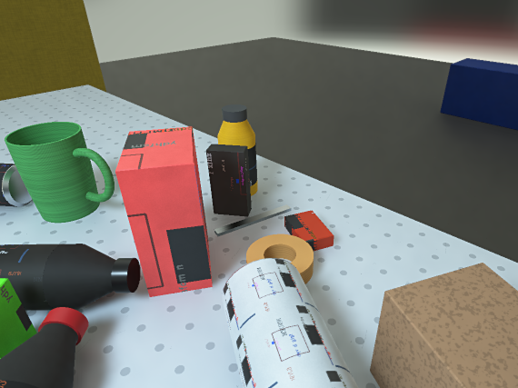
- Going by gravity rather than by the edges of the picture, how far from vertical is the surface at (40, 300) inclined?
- About 1 degree
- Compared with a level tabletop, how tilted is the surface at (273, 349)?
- About 23 degrees
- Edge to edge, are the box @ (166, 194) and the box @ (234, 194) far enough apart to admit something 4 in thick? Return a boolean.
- False
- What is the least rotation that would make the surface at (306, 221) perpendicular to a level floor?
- About 90 degrees
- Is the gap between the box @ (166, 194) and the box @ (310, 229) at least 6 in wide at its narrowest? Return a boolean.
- False
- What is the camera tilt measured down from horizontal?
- About 30 degrees
